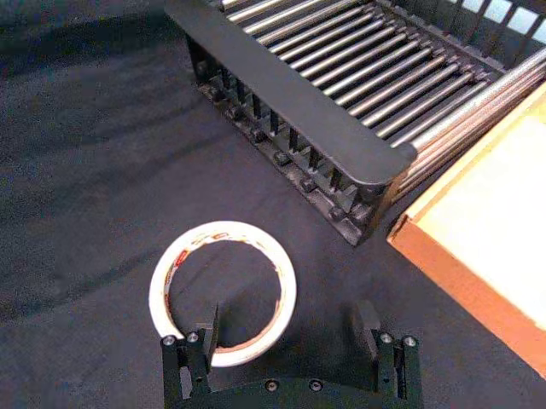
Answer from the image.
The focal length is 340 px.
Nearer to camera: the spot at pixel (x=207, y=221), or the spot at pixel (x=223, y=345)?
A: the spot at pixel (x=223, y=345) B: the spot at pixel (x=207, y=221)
A: the spot at pixel (x=223, y=345)
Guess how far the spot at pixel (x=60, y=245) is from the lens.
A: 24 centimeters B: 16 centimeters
A: 24 centimeters
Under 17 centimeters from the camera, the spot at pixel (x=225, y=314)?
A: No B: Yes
A: No
